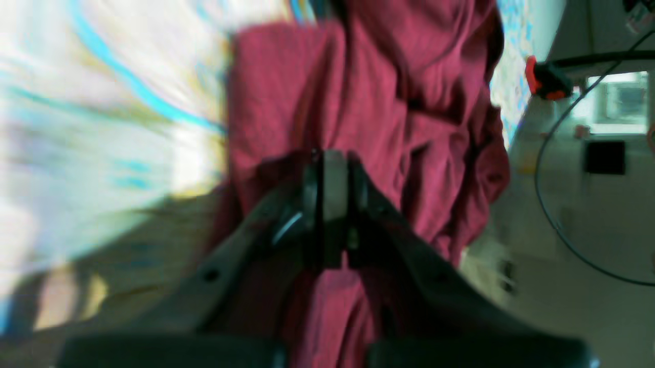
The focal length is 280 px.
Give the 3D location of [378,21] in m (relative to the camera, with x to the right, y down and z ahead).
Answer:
(0.027, -0.099, 0.165)

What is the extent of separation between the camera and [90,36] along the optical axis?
0.09m

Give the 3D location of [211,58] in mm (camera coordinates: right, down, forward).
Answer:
(-51, -55, 117)

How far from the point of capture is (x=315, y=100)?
5.59 inches

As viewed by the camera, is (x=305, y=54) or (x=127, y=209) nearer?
(x=127, y=209)

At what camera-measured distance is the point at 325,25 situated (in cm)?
14.6

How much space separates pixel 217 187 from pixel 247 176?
0.01 meters

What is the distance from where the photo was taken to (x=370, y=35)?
0.17 m

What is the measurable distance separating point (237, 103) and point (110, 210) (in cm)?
6.5

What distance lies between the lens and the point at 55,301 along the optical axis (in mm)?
91

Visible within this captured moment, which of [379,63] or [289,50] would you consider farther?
[379,63]

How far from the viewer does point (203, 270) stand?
0.214ft

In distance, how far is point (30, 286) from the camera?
87mm

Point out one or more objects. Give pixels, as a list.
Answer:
- black cable (541,201)
- orange clamp (545,78)

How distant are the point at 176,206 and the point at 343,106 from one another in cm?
9.4

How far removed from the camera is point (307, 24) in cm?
14.0

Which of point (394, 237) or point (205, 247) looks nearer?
point (394, 237)

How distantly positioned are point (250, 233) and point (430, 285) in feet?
0.16
